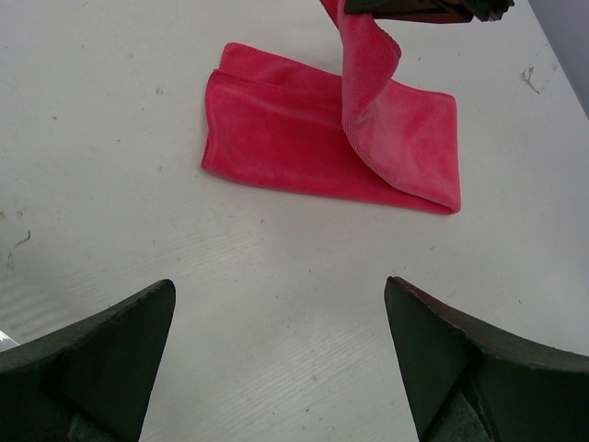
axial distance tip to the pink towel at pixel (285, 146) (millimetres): 237
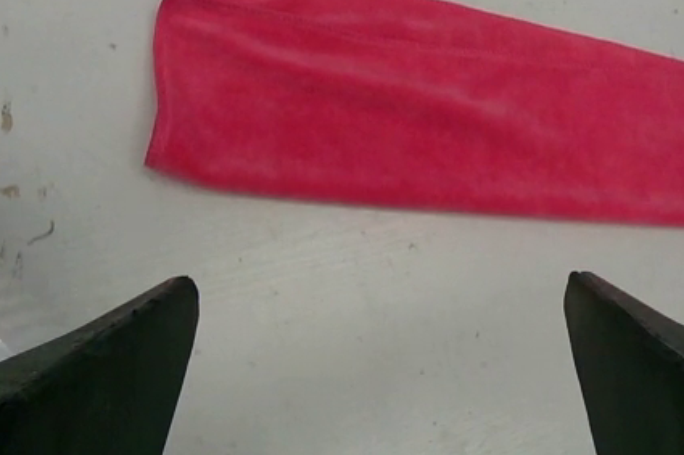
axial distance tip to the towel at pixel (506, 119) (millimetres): 243
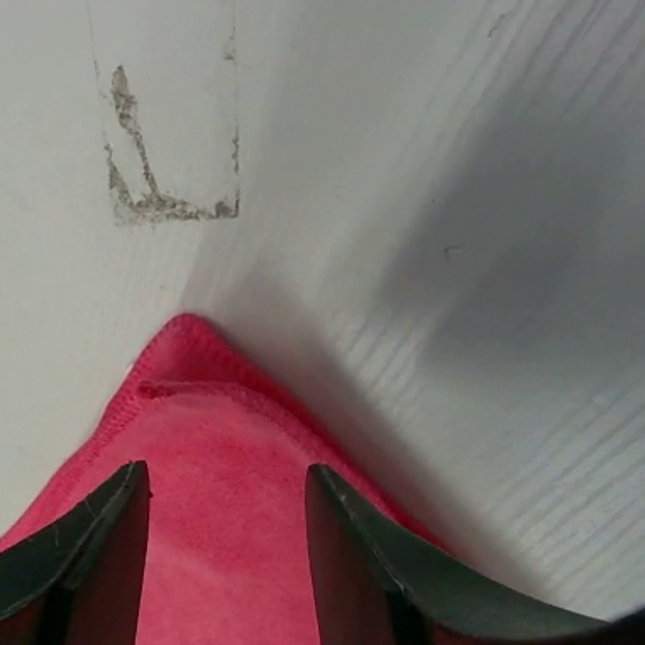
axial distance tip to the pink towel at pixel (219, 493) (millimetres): 33
